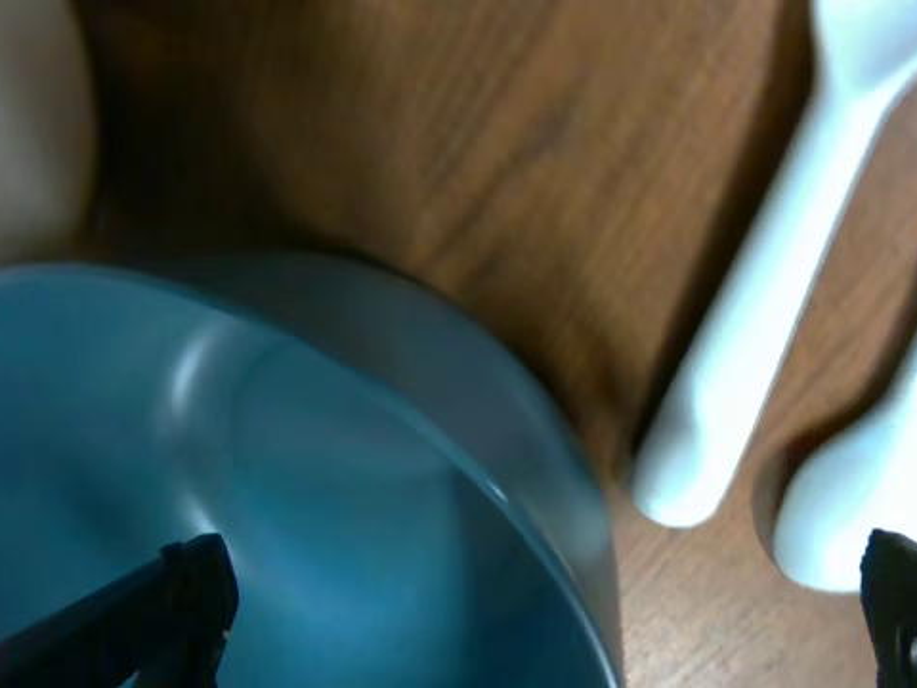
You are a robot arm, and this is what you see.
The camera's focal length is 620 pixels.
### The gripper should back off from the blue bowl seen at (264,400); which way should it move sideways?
right

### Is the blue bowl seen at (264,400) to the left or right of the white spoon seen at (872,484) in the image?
left

